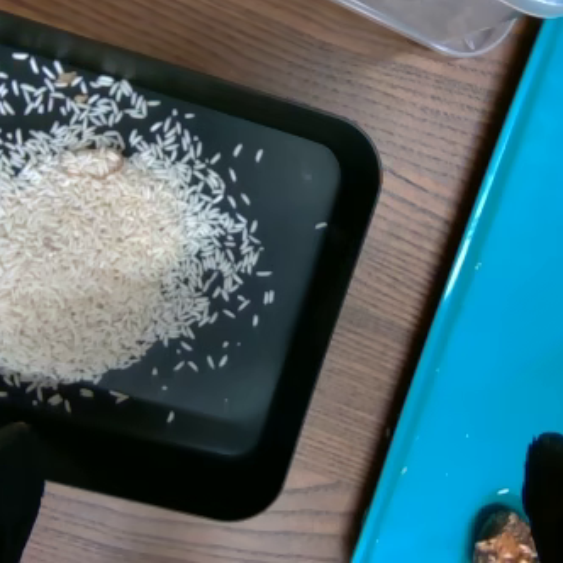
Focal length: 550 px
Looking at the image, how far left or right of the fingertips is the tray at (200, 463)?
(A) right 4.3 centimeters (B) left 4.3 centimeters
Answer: B
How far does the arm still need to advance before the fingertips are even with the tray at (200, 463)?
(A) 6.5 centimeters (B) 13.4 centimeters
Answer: B
